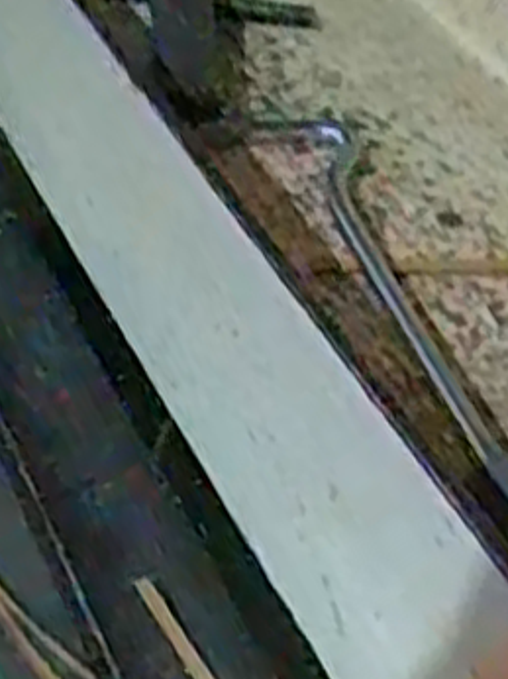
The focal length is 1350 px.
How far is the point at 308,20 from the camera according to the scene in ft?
2.184

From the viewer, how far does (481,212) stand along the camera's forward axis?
0.544m

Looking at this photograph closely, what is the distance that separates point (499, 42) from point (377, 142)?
133 millimetres

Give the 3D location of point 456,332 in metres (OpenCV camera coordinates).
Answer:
(0.072, -0.002, 0.482)

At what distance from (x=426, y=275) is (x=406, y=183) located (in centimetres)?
6.3

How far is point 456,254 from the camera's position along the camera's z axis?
0.518 m

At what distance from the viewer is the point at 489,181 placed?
566mm

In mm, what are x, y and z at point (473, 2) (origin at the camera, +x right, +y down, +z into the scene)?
(115, -176, 705)

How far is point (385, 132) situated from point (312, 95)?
38 mm

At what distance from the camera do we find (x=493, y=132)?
0.606 metres

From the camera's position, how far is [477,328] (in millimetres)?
485

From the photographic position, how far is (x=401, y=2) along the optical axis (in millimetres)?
743

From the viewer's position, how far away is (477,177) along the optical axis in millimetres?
569

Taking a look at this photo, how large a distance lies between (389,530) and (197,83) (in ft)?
0.798

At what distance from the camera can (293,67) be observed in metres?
0.625

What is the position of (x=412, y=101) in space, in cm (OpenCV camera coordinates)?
(7.4, -11.1, 62.7)
